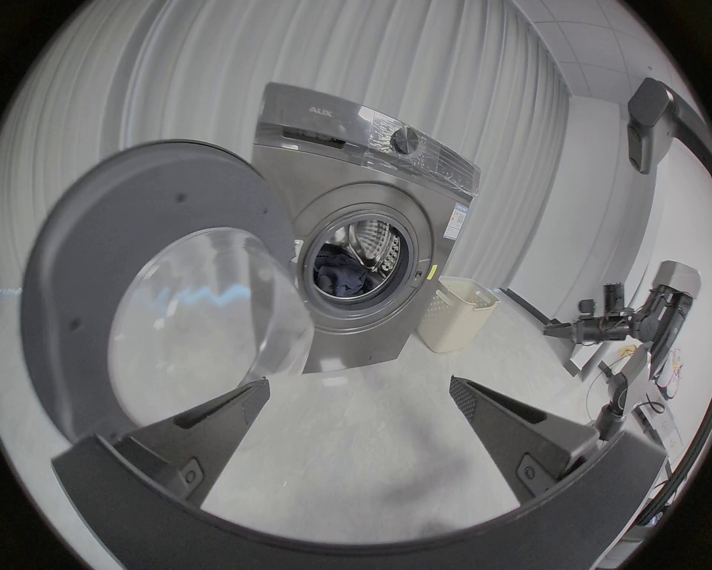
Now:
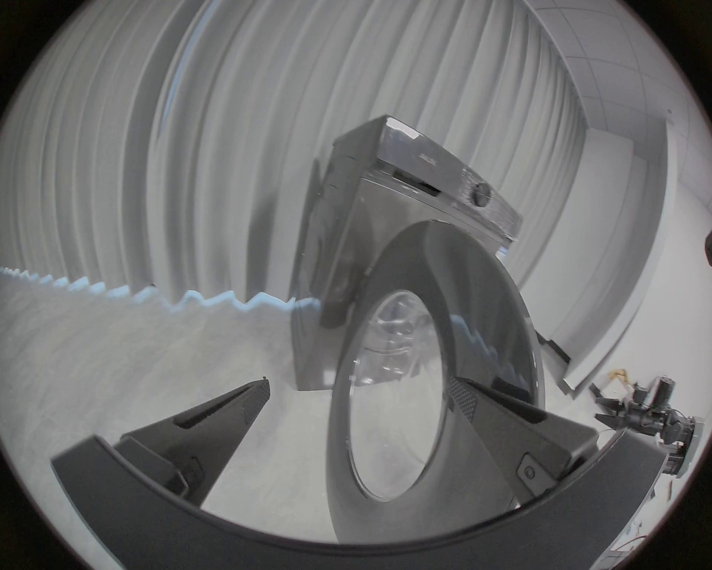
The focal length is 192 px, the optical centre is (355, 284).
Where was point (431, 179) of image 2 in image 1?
[328, 130]
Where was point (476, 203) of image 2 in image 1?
[399, 150]
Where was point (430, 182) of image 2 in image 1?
[329, 134]
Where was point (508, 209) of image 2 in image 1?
[456, 159]
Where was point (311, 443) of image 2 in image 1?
[266, 429]
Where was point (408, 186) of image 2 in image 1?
[302, 143]
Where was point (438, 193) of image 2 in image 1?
[343, 144]
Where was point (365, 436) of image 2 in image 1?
[326, 424]
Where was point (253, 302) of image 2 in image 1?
[226, 296]
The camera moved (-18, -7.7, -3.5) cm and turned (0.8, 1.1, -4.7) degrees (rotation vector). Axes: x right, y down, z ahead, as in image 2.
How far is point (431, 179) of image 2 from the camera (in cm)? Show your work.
In image 1: (328, 130)
Lens distortion: too large to triangulate
Depth ≈ 33.1 cm
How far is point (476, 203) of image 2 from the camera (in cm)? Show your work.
In image 1: (399, 150)
Lens distortion: too large to triangulate
Depth ≈ 39.6 cm
